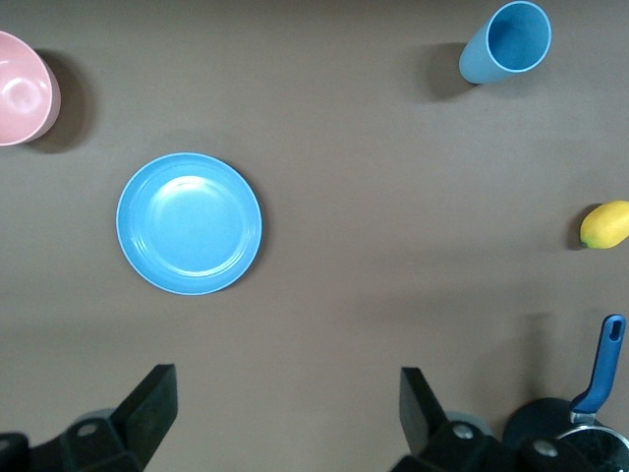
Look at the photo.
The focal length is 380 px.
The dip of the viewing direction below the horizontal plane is 82°.
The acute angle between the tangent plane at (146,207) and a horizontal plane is 13°.
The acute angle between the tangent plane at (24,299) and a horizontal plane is 0°.
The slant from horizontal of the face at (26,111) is 6°.
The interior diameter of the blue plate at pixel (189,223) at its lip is 18.6 cm.
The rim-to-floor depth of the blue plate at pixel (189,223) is 1.4 cm.
